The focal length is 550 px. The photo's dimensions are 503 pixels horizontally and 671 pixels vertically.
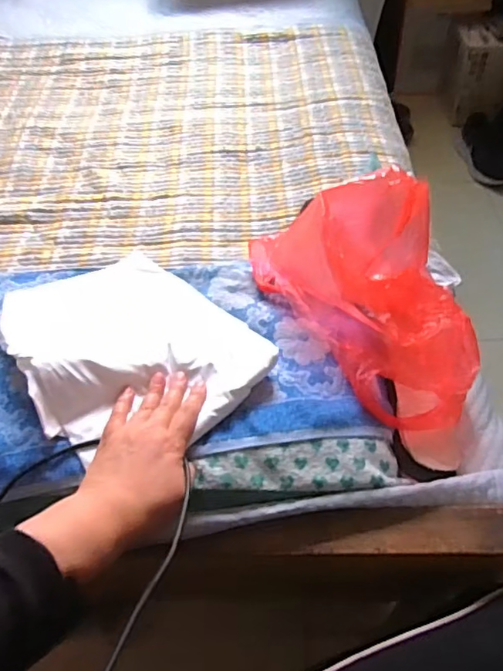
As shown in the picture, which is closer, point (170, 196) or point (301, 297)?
point (301, 297)

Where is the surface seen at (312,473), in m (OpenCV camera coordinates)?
(0.058, 0.130, 0.532)

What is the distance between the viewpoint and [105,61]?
1247 millimetres

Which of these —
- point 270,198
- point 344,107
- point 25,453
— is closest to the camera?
point 25,453

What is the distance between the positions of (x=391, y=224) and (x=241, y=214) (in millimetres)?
353

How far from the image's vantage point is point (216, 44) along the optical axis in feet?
4.17

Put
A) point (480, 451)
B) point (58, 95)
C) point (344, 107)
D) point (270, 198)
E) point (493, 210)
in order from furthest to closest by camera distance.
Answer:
point (493, 210) → point (58, 95) → point (344, 107) → point (270, 198) → point (480, 451)

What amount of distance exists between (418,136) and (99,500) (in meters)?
1.74

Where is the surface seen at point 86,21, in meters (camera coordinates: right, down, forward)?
(-0.422, -0.806, 1.389)

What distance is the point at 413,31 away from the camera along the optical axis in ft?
5.88

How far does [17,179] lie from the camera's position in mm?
1000

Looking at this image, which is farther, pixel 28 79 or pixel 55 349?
pixel 28 79

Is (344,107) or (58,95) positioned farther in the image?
(58,95)

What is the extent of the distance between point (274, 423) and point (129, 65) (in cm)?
102.0

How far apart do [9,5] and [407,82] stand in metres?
1.27

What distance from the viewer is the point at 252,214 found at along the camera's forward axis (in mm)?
918

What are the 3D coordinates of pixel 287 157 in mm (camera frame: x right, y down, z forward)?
(66, -324, 992)

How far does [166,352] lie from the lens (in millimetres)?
603

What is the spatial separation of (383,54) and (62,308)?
1.69 metres

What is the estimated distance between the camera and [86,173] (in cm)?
99.9

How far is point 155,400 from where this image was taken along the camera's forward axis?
1.855 feet

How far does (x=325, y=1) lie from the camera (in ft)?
4.70

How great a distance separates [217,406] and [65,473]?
15.2 centimetres
